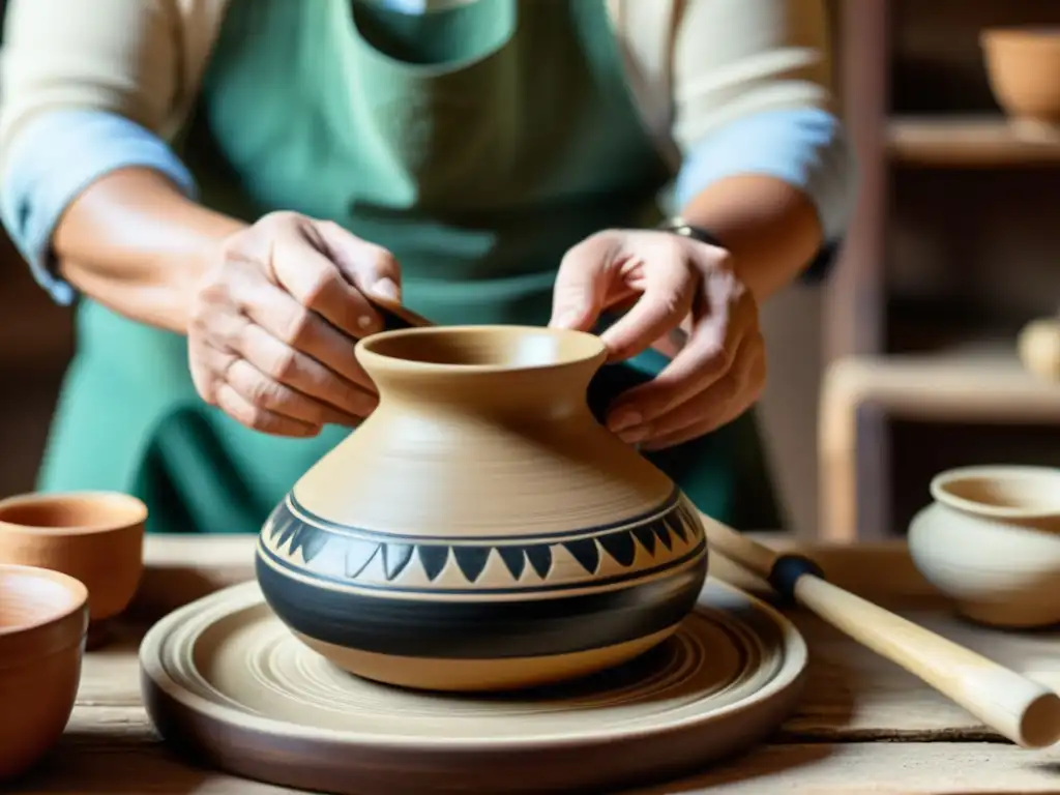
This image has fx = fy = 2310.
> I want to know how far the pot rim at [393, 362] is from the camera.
115.6 centimetres.
